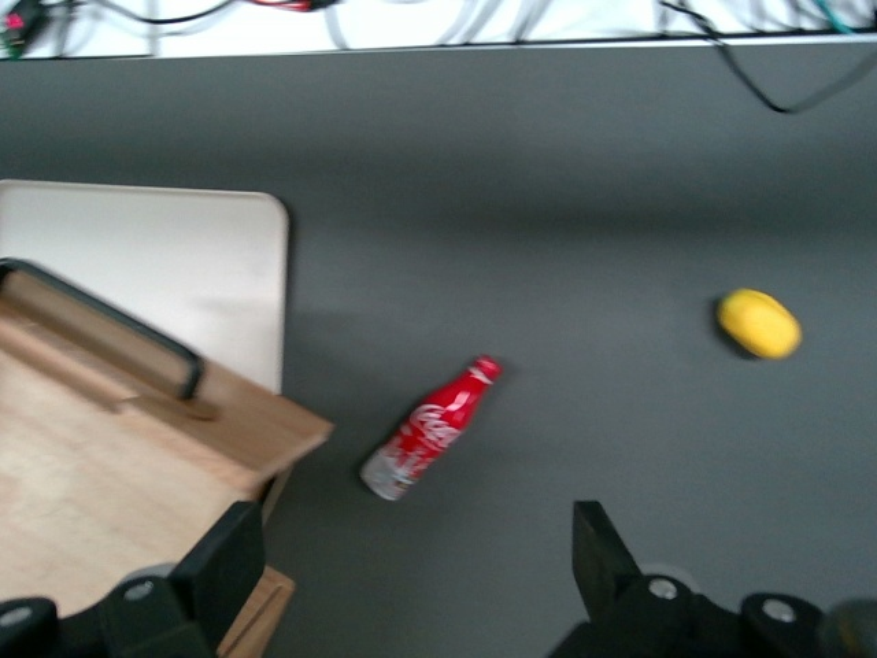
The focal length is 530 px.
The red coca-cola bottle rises 5 centimetres from the tabletop.
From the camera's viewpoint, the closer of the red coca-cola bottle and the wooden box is the wooden box.
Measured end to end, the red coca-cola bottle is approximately 19 centimetres.
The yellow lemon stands 4 centimetres high.
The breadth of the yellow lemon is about 5 centimetres.
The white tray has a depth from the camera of 62 centimetres.
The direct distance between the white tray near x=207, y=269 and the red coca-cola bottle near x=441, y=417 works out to 33 centimetres.
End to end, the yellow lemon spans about 8 centimetres.
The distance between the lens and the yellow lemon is 53 centimetres.
